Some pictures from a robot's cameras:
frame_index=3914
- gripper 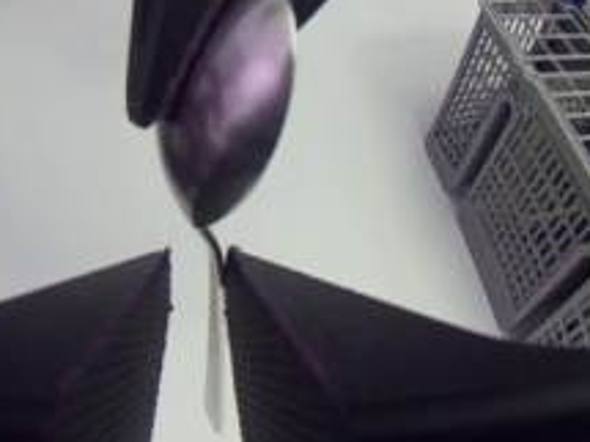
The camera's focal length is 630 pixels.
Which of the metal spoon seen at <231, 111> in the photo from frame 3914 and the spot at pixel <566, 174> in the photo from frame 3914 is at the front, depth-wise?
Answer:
the metal spoon seen at <231, 111> in the photo from frame 3914
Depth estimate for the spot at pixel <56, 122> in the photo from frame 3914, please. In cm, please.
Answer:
37.5cm
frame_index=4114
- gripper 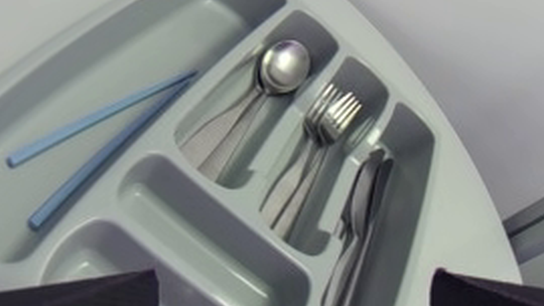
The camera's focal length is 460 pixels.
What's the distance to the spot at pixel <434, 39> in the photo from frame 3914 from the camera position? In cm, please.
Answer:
49.5cm
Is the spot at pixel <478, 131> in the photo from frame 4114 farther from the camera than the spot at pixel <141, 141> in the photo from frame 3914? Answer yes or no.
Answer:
yes
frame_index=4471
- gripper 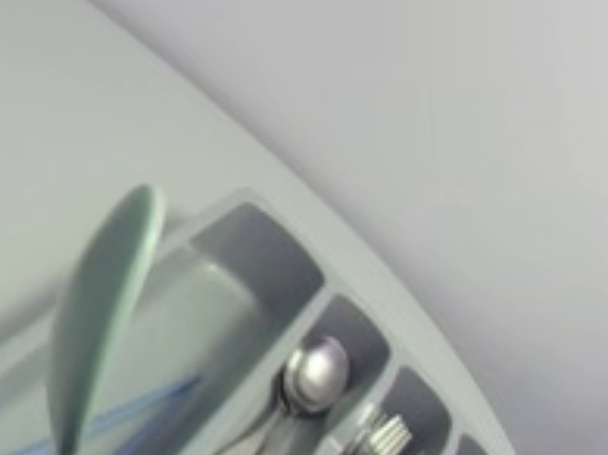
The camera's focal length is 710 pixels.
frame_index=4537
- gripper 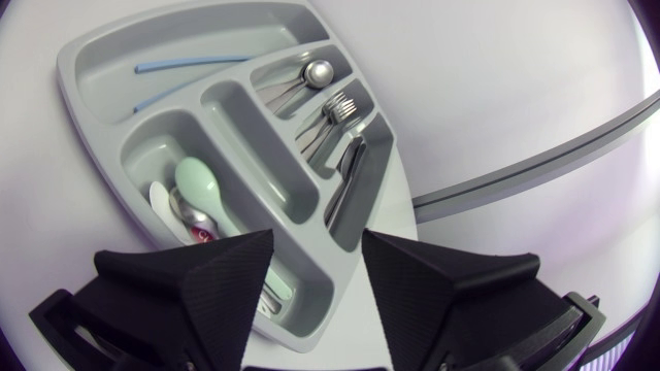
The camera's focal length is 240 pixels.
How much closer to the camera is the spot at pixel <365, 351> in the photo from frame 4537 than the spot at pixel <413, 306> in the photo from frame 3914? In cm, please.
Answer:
11.6cm
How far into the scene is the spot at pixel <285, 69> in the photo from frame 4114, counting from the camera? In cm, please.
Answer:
41.1cm
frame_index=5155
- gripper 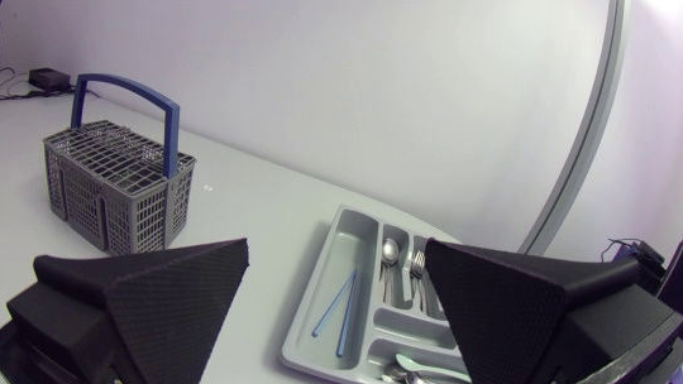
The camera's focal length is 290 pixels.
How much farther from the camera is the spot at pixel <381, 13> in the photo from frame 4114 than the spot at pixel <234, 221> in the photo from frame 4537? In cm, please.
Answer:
50.5cm
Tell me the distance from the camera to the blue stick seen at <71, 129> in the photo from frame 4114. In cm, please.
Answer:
27.1cm
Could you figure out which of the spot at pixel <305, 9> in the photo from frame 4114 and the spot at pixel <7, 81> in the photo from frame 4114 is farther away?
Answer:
the spot at pixel <305, 9> in the photo from frame 4114
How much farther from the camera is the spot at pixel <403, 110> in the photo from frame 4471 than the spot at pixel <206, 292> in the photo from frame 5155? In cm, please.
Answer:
63.7cm
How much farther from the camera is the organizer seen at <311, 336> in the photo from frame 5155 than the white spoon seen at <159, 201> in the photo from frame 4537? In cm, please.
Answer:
20.3cm
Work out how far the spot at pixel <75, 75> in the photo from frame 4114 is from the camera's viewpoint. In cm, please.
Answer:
28.7cm
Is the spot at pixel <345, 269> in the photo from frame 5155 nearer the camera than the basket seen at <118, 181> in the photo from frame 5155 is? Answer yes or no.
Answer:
no
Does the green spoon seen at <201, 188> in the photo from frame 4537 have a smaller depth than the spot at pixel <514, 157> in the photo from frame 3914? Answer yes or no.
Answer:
yes
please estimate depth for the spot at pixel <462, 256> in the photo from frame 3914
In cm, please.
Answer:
37.4cm
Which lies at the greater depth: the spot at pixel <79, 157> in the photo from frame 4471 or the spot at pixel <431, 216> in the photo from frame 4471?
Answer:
the spot at pixel <431, 216> in the photo from frame 4471
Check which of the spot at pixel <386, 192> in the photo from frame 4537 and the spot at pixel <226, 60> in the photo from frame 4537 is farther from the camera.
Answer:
the spot at pixel <386, 192> in the photo from frame 4537
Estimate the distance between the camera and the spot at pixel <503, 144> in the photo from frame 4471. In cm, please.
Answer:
69.5cm
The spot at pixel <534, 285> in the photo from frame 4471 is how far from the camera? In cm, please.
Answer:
73.4cm
